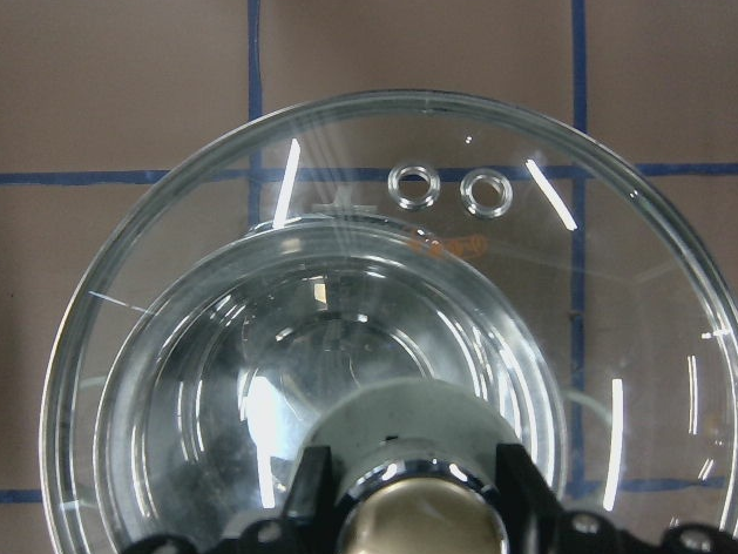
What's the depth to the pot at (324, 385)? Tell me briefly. Maybe 29.0 centimetres.
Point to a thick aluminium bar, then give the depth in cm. I'd need a view that shows the thick aluminium bar, and this one doesn't.
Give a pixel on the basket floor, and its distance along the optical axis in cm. The camera can't see the basket floor from here.
